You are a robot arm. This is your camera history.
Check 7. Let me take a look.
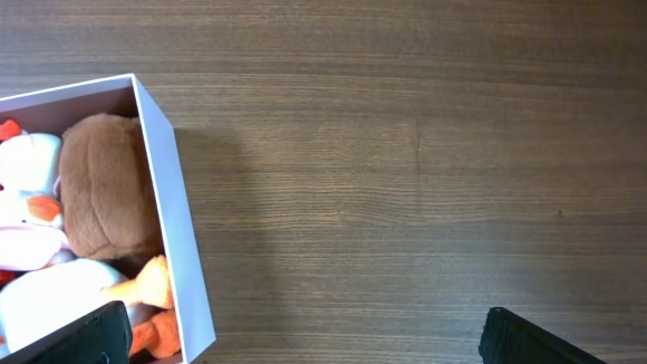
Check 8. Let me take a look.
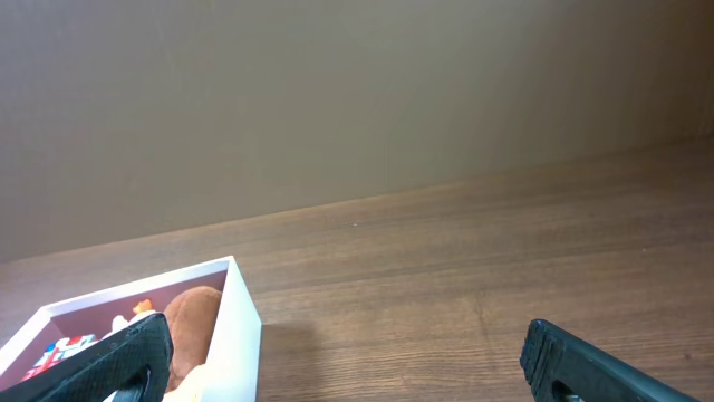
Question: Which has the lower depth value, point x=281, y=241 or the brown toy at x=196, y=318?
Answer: The brown toy at x=196, y=318

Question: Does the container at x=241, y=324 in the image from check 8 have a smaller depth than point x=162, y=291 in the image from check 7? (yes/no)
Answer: No

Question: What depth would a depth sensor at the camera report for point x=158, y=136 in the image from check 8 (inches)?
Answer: Roughly 23.7 in

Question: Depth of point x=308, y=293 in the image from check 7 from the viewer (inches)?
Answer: Roughly 11.9 in

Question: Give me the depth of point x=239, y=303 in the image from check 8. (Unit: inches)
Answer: Roughly 13.1 in

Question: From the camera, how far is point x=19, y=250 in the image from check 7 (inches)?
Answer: Roughly 8.9 in

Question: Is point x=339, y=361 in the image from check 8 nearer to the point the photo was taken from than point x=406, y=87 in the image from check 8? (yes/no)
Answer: Yes

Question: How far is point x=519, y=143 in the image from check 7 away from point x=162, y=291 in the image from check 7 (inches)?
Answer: Roughly 13.4 in

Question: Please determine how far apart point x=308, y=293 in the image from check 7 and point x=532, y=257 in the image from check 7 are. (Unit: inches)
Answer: Roughly 8.1 in

